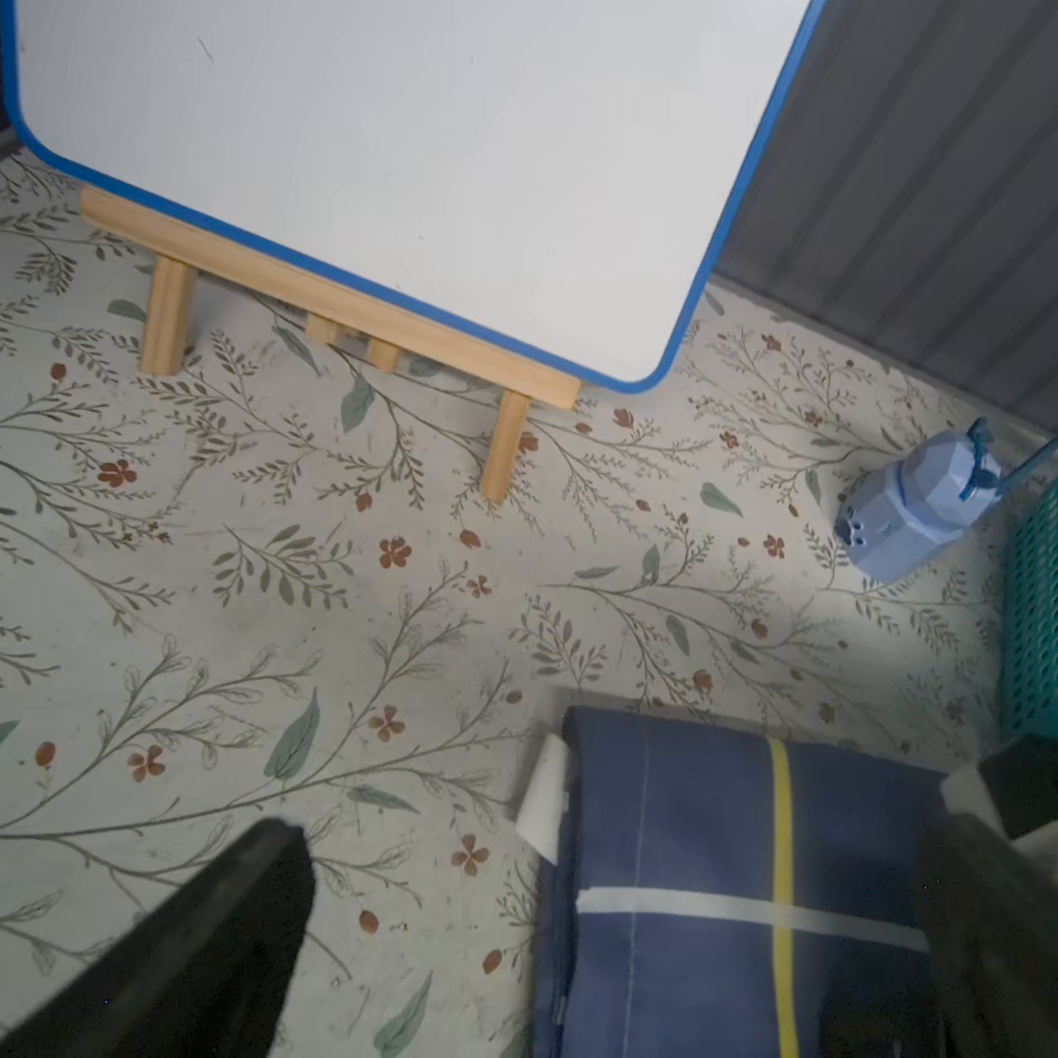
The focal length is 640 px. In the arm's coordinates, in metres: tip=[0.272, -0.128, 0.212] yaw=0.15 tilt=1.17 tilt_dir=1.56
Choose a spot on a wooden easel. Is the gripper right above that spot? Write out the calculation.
Wooden easel: at (190, 254)
Spot straight below the gripper: (419, 953)
Error right in the picture: about -0.151 m
Error up in the picture: about 0.228 m
Picture right, in the arm's axes = (cos(yaw), sin(yaw)) = (cos(0.15), sin(0.15)) = (0.989, 0.149)
Picture up, in the arm's axes = (-sin(yaw), cos(yaw)) = (-0.149, 0.989)
Move = error right * picture right + error up * picture up = -0.151 * (0.989, 0.149) + 0.228 * (-0.149, 0.989) = (-0.183, 0.203) m
New position = tip + move = (0.272, -0.128) + (-0.183, 0.203) = (0.089, 0.075) m
Length of the move = sqrt((-0.183)^2 + 0.203^2) = 0.273 m
Lined up (within 0.02 m)? 0.273 >= 0.02, so no
